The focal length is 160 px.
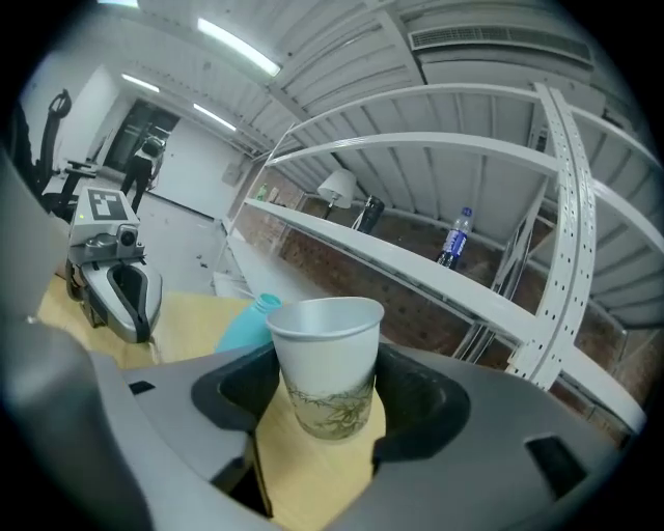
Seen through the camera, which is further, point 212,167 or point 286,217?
point 212,167

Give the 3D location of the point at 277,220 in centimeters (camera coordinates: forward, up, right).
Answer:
(212.1, 64.7, -72.6)

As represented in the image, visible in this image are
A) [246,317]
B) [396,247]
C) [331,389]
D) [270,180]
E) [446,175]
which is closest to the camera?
[331,389]

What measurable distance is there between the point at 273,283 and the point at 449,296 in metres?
0.84

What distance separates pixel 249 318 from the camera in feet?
0.42

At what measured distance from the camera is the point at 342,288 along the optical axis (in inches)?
47.26

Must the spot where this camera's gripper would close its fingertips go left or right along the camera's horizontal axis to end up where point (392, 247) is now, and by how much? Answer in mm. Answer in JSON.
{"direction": "right", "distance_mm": 163}

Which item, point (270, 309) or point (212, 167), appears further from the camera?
point (212, 167)

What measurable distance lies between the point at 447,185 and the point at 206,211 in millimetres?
5964

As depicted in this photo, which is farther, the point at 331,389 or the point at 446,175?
the point at 446,175

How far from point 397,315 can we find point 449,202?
2.273ft

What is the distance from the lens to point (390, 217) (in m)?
1.10

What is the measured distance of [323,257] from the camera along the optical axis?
141.8cm

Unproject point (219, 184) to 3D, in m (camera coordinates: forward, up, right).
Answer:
(4.159, 2.670, -3.556)

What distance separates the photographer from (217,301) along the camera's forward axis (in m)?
0.30

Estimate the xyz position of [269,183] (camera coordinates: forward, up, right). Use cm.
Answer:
(284.8, 167.9, -120.2)

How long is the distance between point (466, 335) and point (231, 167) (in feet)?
20.99

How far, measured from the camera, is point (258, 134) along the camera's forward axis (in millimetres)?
3099

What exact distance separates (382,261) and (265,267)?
944 mm

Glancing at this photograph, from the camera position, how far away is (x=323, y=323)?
10.6cm

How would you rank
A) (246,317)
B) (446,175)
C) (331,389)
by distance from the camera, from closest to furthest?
(331,389), (246,317), (446,175)

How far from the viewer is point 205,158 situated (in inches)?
139.08

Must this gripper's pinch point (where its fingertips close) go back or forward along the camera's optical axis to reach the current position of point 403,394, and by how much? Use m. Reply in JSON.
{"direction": "back", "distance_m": 0.043}

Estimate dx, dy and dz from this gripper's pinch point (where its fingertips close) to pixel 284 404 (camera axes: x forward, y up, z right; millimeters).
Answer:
(58, -133, -51)

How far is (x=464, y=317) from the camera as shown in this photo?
603mm

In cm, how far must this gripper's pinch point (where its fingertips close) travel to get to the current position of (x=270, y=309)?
5.3

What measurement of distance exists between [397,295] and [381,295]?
0.365 feet
